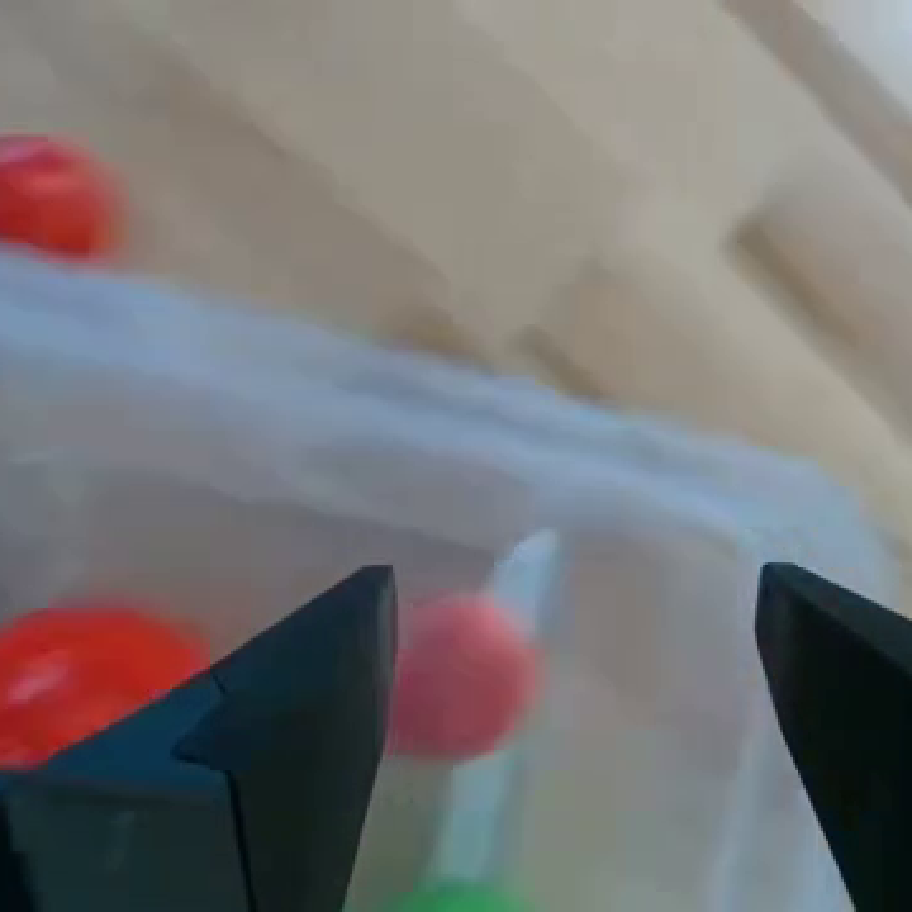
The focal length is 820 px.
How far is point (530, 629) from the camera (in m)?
0.170
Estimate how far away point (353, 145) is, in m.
0.162
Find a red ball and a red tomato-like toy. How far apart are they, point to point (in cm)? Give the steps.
Red ball: pixel (24, 191), depth ≈ 13.4 cm
Red tomato-like toy: pixel (79, 659), depth ≈ 12.4 cm
Difference in the image plane ≈ 7.6 cm
Depth difference = 13.4 − 12.4 = 1.0 cm
Total distance = √(difference in the image plane² + depth difference²) = √(7.6² + 1.0²) = 7.7 cm
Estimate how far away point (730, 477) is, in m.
0.183
